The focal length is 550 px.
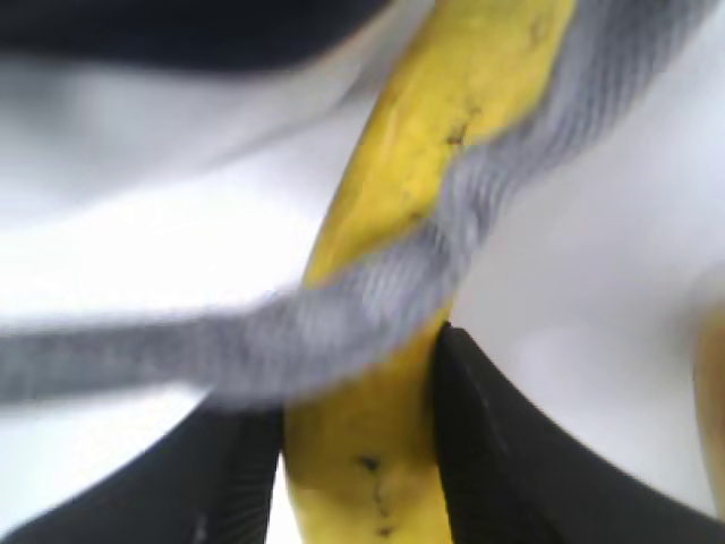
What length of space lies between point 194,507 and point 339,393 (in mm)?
46

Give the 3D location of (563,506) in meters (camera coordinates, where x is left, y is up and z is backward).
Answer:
(-0.022, -0.028, -0.061)

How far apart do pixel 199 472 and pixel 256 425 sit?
0.058 feet

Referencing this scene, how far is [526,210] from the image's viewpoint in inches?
6.06

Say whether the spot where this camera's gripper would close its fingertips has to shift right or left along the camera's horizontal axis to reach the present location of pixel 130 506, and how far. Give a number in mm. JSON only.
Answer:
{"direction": "left", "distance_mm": 25}

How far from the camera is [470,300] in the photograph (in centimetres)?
15.8

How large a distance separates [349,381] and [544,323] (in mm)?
75

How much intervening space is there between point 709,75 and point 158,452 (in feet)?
0.513

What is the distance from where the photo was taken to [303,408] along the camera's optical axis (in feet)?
0.349

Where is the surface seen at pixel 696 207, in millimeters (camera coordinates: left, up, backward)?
(-89, 12, -151)

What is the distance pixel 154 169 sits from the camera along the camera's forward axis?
161mm

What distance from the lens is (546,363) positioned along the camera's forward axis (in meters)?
0.158

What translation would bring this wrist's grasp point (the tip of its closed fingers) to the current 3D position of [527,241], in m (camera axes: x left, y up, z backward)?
(-0.046, 0.028, -0.034)

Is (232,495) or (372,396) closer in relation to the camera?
(232,495)

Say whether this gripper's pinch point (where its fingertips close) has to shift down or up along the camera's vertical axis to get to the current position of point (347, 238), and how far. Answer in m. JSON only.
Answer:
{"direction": "up", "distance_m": 0.028}

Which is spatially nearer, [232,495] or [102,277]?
[232,495]

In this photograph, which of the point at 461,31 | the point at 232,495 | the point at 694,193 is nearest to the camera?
the point at 232,495

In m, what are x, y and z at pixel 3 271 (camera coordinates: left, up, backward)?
(0.109, -0.006, -0.169)

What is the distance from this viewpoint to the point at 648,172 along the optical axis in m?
0.151

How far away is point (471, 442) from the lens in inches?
3.44

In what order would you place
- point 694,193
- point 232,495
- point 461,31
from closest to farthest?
point 232,495 → point 461,31 → point 694,193

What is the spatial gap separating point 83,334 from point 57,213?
3.7 centimetres

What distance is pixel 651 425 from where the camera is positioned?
0.151 metres

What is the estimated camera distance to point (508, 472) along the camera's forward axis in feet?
0.229

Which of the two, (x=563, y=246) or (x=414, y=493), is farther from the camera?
(x=563, y=246)

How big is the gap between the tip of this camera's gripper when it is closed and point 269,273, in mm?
53

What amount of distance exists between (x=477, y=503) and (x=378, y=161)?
6.0 centimetres
